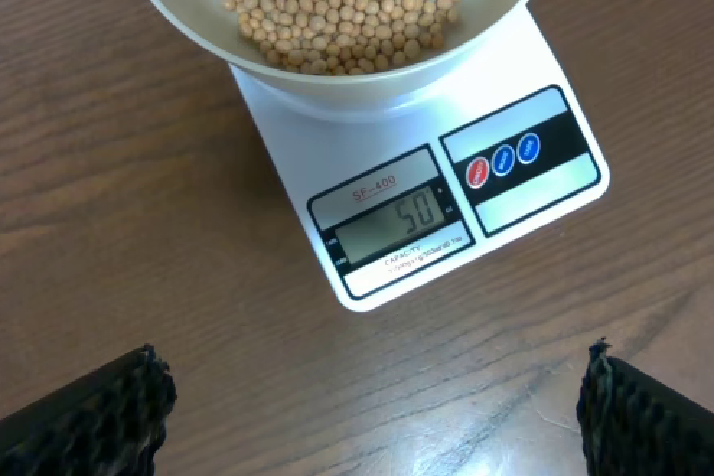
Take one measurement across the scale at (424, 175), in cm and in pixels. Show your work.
Physical size: about 15.0 cm
Edges: (289, 194), (560, 68)
Apparent size = sqrt((560 - 289)^2 + (194 - 68)^2) = 299 px
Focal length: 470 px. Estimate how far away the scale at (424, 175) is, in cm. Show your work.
Distance from the camera = focal length * physical size / apparent size = 470 * 15.0 / 299 = 23.6 cm
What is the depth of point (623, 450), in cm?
8.6
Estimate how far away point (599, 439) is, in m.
0.095
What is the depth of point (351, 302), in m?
0.229
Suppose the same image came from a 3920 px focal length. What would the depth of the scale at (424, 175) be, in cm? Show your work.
Distance from the camera = focal length * physical size / apparent size = 3920 * 15.0 / 299 = 196.7 cm
